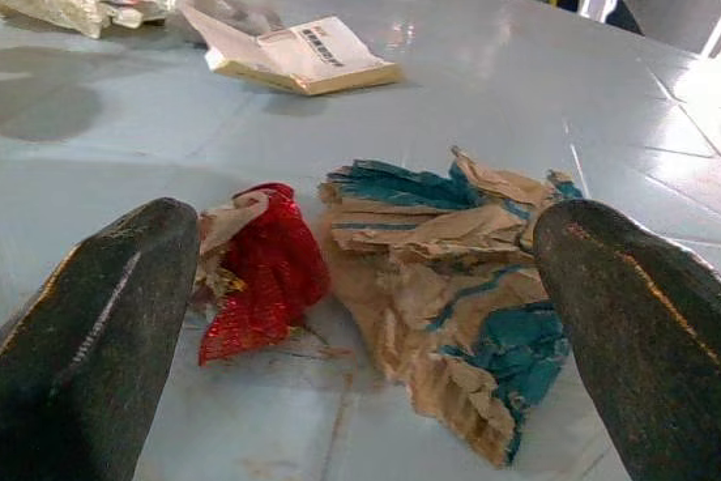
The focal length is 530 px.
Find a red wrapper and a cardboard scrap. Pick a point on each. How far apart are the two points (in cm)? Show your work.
Red wrapper: at (274, 256), depth ≈ 17.7 cm
Cardboard scrap: at (423, 271), depth ≈ 17.7 cm
Offset across the image ≈ 5.0 cm
Depth offset = 17.7 − 17.7 = 0.0 cm
Distance = √(offset across the image² + depth offset²) = √(5.0² + 0.0²) = 5.0 cm
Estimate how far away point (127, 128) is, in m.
0.303
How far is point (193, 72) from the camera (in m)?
0.385
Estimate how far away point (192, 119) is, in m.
0.323
